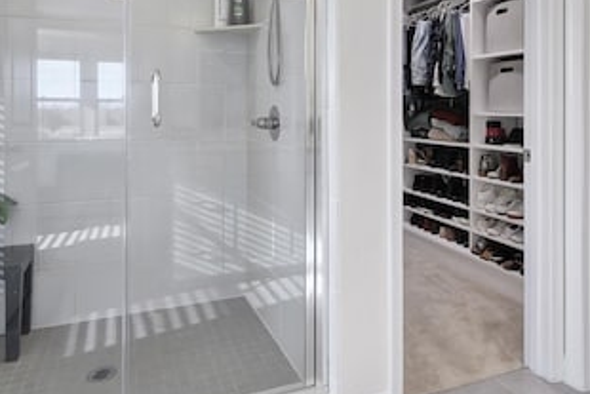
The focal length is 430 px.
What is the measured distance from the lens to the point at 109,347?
6.24 ft

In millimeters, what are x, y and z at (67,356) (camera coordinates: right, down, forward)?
(-930, 617, 1877)

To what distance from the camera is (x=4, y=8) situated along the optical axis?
174 centimetres

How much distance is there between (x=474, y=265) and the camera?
3203 millimetres

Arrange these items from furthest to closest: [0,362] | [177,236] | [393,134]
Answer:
[177,236] > [0,362] > [393,134]

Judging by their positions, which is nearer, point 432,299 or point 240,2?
point 240,2

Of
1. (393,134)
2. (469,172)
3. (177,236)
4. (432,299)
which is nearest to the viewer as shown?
(393,134)

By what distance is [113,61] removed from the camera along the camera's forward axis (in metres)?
1.91

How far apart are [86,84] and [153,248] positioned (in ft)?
2.78

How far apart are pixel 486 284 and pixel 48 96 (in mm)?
2856

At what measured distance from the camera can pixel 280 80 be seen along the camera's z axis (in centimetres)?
175

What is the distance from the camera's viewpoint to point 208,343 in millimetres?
1970

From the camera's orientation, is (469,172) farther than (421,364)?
Yes

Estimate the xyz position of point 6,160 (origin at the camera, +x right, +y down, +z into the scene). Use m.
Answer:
(-1.29, -0.18, 1.88)

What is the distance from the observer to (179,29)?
194 cm

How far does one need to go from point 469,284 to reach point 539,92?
64.8 inches

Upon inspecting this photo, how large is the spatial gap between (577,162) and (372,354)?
3.64 ft

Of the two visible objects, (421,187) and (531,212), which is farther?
(421,187)

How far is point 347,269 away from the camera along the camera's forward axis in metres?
1.51

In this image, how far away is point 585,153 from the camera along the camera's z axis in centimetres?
172

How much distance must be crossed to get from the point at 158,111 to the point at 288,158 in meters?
0.72

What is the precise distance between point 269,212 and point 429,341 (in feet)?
3.44

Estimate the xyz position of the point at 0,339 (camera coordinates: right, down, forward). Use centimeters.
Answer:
(-123, 56, 190)
